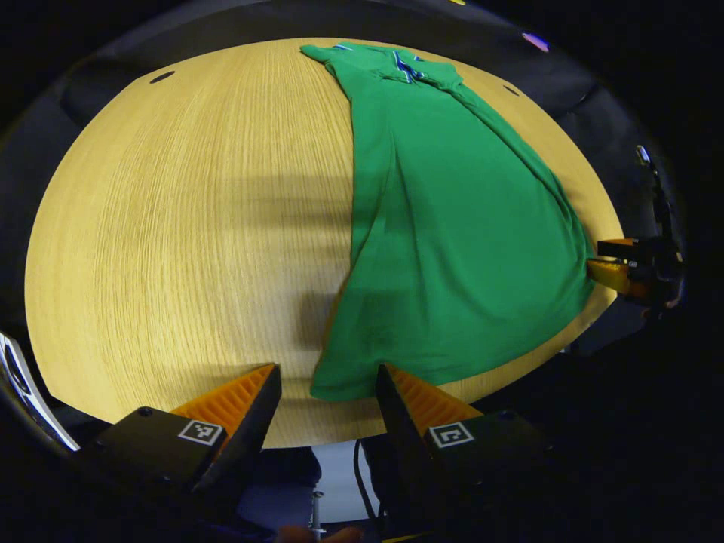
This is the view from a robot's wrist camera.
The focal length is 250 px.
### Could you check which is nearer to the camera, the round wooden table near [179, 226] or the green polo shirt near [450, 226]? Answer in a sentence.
Of the round wooden table near [179, 226] and the green polo shirt near [450, 226], the one in front from the camera's view is the round wooden table.

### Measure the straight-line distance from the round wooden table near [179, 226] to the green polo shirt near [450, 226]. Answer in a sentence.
The actual distance between the round wooden table near [179, 226] and the green polo shirt near [450, 226] is close to 19.2 cm.

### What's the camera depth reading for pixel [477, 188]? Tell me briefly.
Measured from the camera, pixel [477, 188] is 19.0 cm away.

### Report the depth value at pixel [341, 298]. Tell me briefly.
The photo places pixel [341, 298] at a depth of 14.1 cm.

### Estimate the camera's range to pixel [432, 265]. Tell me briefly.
The photo places pixel [432, 265] at a depth of 15.7 cm.

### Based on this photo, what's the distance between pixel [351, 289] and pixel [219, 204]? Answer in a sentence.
A straight line from pixel [351, 289] to pixel [219, 204] would be 10.9 cm long.

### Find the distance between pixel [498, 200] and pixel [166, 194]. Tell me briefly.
distance from pixel [498, 200] to pixel [166, 194] is roughly 28.1 cm

